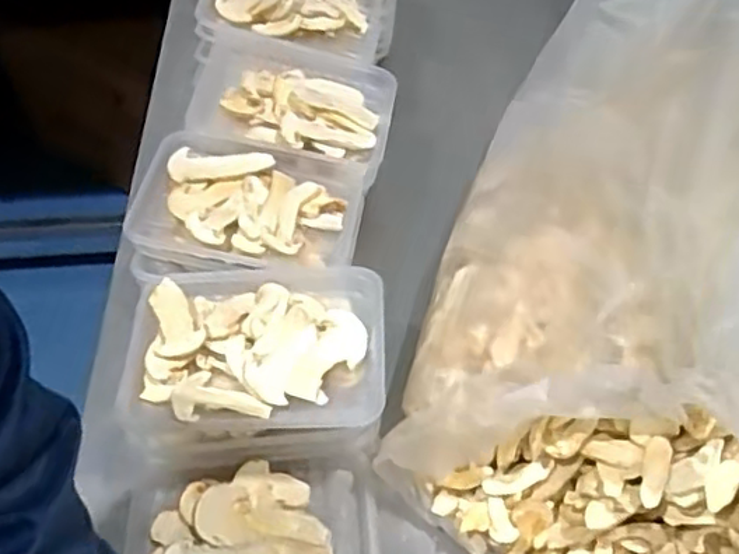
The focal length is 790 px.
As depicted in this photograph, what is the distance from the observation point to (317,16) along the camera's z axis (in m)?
0.817

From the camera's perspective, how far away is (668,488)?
0.475 m

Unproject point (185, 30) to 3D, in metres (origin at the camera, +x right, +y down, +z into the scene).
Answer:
(-0.272, -0.366, 1.165)

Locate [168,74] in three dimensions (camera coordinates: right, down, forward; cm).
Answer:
(-30.4, -30.6, 119.0)

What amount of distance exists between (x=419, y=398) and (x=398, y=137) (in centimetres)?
39.0

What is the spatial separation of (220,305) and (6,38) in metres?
1.459

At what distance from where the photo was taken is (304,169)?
28.52 inches

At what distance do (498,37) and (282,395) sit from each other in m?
0.648

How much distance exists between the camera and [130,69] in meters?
1.548

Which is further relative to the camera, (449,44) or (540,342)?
(449,44)

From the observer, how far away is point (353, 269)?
1.975ft

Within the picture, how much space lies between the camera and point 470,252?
630mm

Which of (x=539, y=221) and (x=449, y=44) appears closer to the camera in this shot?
(x=539, y=221)

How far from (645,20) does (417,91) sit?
0.327m

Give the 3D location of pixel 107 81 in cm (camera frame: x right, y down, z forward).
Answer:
(-53.5, -39.8, 160.7)

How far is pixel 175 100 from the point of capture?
1158 mm

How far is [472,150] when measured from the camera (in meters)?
0.814

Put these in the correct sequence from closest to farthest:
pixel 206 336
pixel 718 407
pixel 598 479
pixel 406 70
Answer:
pixel 718 407, pixel 598 479, pixel 206 336, pixel 406 70

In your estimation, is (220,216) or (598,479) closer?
(598,479)

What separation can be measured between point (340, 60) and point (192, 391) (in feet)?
1.324

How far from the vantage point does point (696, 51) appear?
649 mm

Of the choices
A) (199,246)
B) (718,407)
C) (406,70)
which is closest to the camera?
(718,407)

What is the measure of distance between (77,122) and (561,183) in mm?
1407
